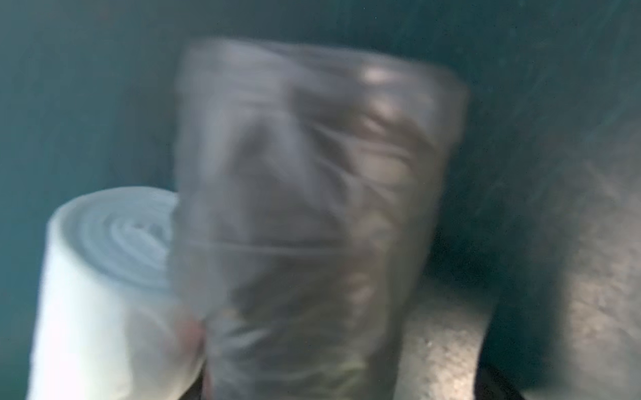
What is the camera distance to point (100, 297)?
0.083 meters

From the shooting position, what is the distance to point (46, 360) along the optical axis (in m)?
0.093

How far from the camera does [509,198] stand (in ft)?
0.275

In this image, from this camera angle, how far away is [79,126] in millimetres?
127

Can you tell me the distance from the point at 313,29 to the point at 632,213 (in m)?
0.087

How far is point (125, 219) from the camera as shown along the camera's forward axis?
9.5cm

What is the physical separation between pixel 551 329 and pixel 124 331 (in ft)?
0.353

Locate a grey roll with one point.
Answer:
(302, 231)

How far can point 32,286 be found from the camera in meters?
0.159

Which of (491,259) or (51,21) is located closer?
(491,259)

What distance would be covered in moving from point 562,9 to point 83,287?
12.3cm

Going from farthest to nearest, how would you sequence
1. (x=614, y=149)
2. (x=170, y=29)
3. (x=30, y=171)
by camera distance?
(x=30, y=171) > (x=170, y=29) > (x=614, y=149)

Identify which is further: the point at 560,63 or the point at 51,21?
the point at 51,21

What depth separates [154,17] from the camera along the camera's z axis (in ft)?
0.351

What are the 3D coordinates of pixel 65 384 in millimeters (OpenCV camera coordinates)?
(-65, 44, 90)

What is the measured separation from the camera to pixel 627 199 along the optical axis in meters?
0.075

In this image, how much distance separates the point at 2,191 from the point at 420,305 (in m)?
0.175

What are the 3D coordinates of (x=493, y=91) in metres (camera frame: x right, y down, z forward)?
(0.041, -0.024, 0.079)
